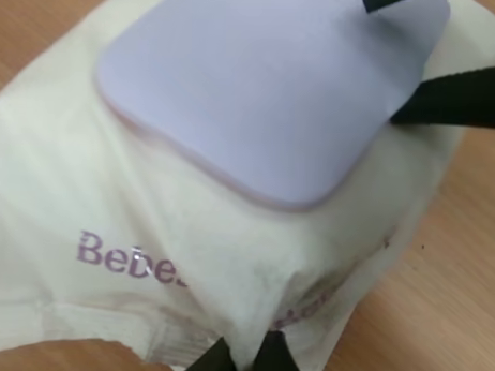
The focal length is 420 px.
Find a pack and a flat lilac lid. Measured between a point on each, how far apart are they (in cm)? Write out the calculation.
Pack: at (111, 243), depth ≈ 10.0 cm
Flat lilac lid: at (272, 82), depth ≈ 10.6 cm
Gap across the image ≈ 5.6 cm
Depth gap = 10.6 − 10.0 = 0.6 cm
Distance = √(gap across the image² + depth gap²) = √(5.6² + 0.6²) = 5.6 cm
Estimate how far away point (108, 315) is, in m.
0.11
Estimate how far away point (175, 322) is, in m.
0.11
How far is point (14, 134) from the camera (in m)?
0.10
